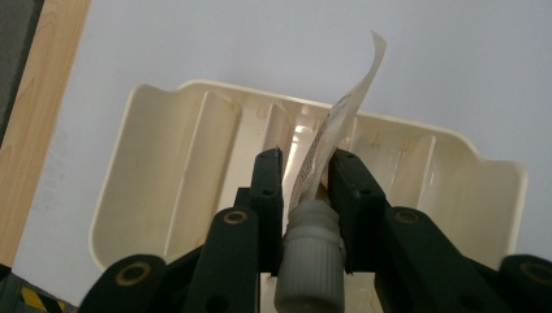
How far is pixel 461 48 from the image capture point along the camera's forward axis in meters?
0.236

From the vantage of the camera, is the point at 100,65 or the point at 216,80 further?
the point at 100,65

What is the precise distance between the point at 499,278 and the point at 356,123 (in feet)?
0.538

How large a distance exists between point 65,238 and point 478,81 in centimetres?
41.5

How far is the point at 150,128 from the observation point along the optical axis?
0.200m

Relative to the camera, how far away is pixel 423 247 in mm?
62

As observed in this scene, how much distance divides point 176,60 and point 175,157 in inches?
4.40

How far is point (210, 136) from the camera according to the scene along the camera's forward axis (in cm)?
22.2

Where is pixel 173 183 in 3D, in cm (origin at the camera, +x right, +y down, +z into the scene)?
(-8.3, 2.1, 22.8)

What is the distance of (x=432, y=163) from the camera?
230 millimetres

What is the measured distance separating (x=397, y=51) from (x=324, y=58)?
0.205 ft

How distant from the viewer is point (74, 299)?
28.3 centimetres

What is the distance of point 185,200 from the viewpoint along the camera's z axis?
8.23 inches

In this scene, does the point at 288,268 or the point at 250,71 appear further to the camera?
the point at 250,71

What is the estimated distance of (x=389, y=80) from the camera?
24.4cm

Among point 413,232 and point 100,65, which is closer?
point 413,232

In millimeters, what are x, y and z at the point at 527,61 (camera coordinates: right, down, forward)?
(203, -77, 227)

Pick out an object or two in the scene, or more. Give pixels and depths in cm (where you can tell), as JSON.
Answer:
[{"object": "thin printed pouch", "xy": [339, 111]}, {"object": "white ribbed cap", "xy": [311, 260], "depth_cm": 7.6}, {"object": "tray", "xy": [189, 150]}]
